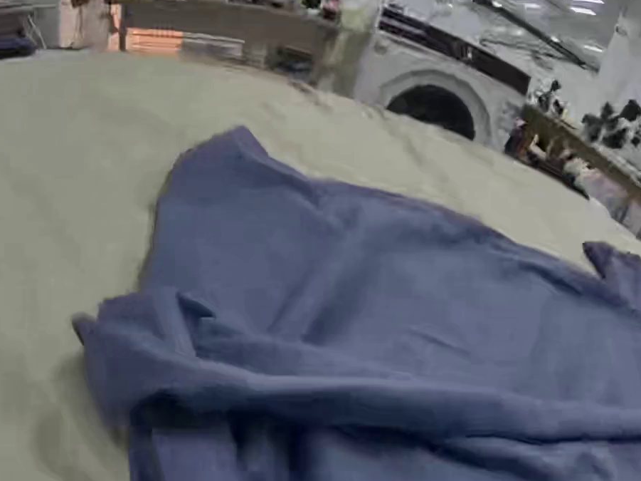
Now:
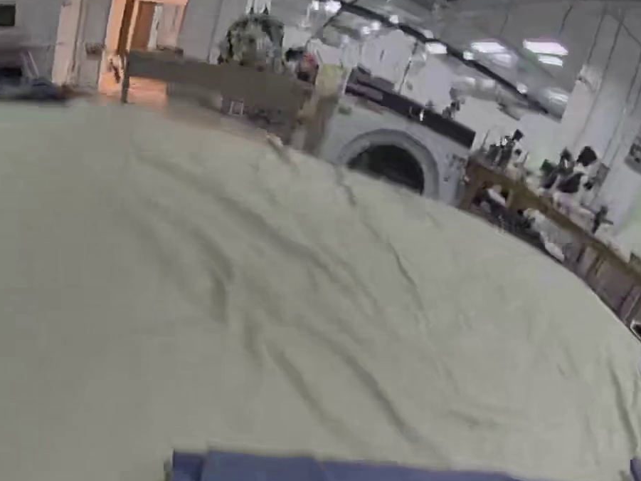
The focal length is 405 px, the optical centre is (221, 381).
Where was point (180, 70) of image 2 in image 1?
[187, 13]
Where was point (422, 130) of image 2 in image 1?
[470, 70]
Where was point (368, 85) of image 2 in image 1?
[404, 21]
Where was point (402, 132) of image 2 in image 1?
[447, 72]
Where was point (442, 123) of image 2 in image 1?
[491, 63]
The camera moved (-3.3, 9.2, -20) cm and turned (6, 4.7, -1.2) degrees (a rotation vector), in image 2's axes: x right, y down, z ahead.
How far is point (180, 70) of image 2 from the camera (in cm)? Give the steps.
Same point in image 1: (187, 13)
Lens distortion: too large to triangulate
Depth: about 129.6 cm
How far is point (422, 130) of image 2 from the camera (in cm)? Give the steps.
Same point in image 1: (470, 70)
Lens distortion: too large to triangulate
Depth: about 126.5 cm
